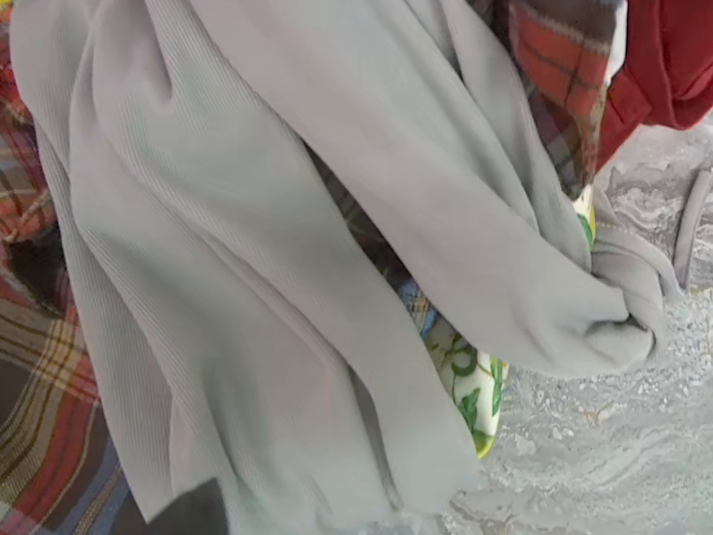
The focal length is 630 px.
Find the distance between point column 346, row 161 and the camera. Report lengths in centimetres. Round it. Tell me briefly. 18 cm, roughly.
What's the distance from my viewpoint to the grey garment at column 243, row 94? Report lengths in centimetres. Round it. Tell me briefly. 19 cm.
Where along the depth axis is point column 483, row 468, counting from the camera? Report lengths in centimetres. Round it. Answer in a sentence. I'd say 29 cm.
